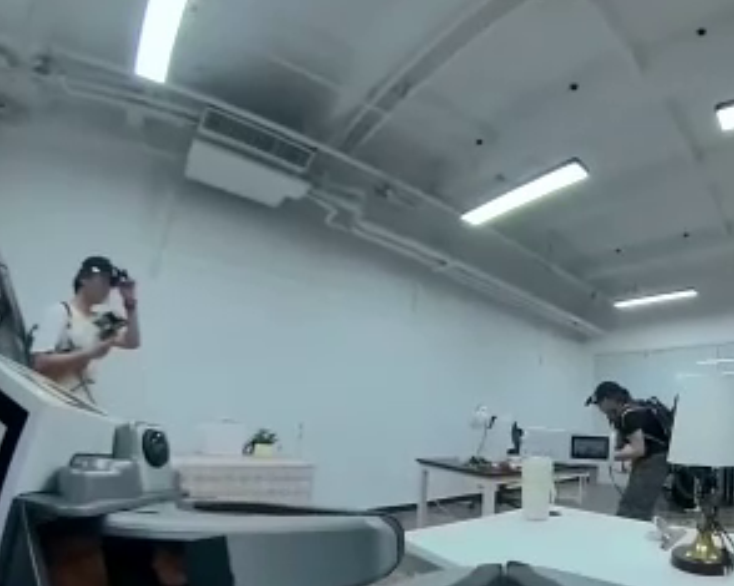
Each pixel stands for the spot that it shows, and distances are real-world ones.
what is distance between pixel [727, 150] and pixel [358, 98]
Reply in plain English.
Looks like 3.30 meters.

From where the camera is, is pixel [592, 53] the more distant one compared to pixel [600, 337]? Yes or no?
no

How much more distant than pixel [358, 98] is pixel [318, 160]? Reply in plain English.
0.61 meters behind.

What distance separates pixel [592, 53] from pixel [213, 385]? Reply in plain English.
roughly 3.86 meters

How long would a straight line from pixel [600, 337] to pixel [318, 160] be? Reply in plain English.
Best guess: 5.13 meters.

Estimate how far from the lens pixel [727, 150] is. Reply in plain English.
About 2.43 meters from the camera.

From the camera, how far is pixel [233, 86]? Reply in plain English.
It's 3.09 meters away.

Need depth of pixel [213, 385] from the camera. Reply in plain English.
Its depth is about 3.20 meters.

